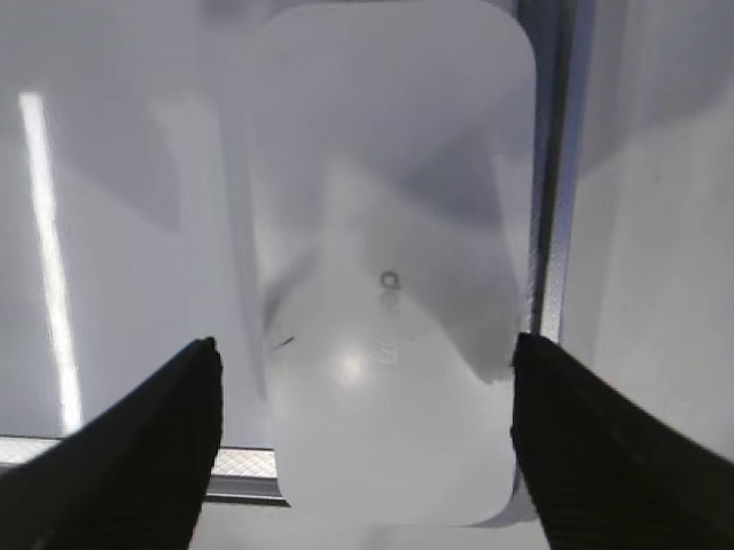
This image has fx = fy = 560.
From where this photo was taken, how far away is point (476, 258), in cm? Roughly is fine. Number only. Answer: 13
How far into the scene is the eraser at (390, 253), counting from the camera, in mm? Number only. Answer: 134
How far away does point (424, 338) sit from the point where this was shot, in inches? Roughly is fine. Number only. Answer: 5
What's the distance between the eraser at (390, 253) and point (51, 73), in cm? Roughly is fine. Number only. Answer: 11
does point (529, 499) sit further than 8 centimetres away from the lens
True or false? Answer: True
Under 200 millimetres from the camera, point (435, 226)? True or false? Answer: True
